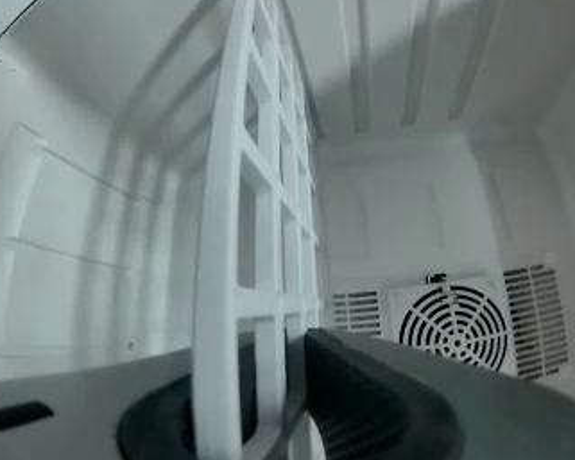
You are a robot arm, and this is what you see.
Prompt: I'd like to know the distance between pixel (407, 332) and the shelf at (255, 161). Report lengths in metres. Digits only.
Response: 0.177

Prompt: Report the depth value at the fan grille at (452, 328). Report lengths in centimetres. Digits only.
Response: 17.9

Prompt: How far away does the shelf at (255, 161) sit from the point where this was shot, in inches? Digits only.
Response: 3.0

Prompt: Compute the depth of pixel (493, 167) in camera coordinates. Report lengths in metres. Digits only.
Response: 0.197

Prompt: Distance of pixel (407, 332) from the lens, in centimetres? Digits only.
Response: 18.8

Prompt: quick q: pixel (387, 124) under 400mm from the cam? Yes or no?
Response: yes

